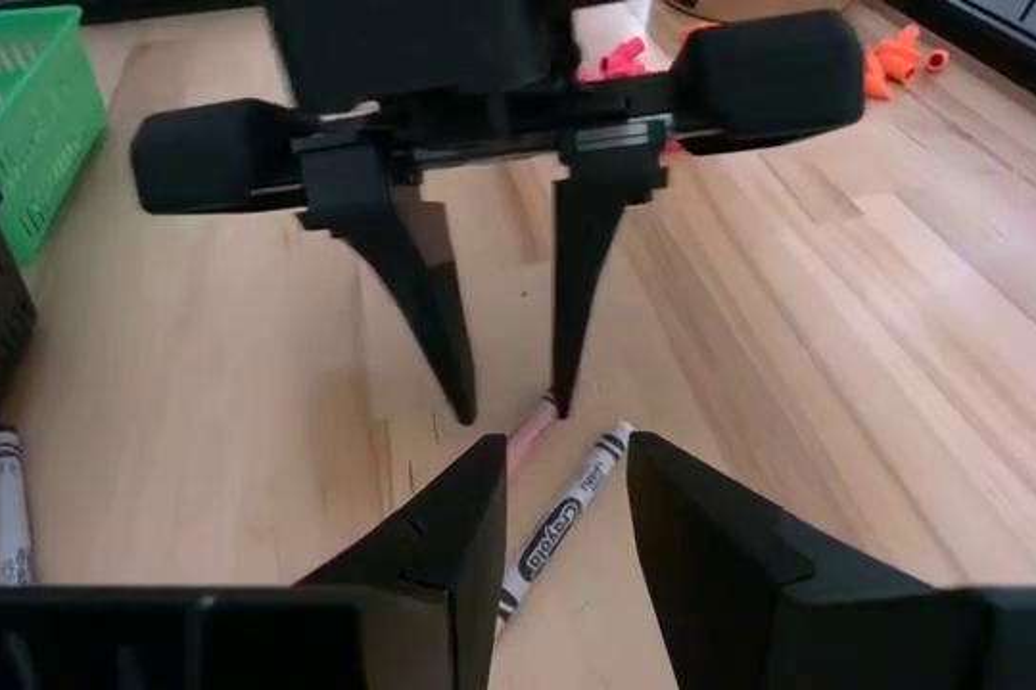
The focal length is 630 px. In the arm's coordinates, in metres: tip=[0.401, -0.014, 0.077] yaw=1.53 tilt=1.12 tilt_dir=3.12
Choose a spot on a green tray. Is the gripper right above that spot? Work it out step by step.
Green tray: at (10, 98)
Spot straight below the gripper: (562, 626)
Error right in the image ≈ -0.227 m
Error up in the image ≈ 0.195 m
Image right, in the arm's axes = (cos(yaw), sin(yaw)) = (cos(1.53), sin(1.53)) = (0.041, 0.999)
Image up, in the arm's axes = (-sin(yaw), cos(yaw)) = (-0.999, 0.041)
Move = error right × image right + error up × image up = -0.227 × (0.041, 0.999) + 0.195 × (-0.999, 0.041) = (-0.204, -0.219) m
Goal = tip + move = (0.401, -0.014) + (-0.204, -0.219) = (0.197, -0.233) m
Distance to move = √((-0.204)² + (-0.219)²) = 0.299 m
Lined up (within 0.02 m)? 0.299 ≥ 0.02, so no
